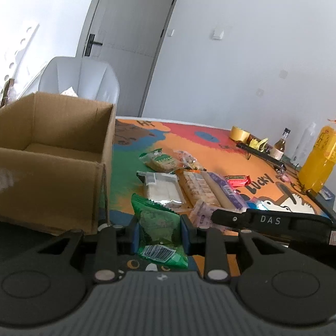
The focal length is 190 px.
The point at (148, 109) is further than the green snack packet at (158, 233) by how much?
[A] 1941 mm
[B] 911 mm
[A] 1941 mm
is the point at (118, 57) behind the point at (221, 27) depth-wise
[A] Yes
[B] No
[A] Yes
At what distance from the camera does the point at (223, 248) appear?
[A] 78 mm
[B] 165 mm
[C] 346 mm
[A] 78 mm
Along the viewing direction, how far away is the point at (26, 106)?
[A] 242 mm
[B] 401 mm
[A] 242 mm
